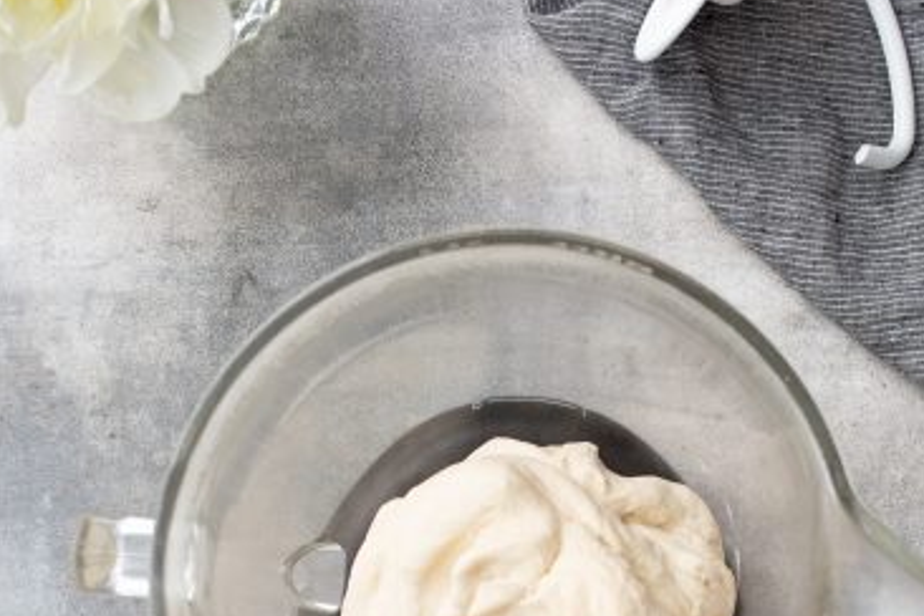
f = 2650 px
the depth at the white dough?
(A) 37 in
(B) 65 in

A

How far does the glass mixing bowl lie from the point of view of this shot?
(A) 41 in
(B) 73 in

A

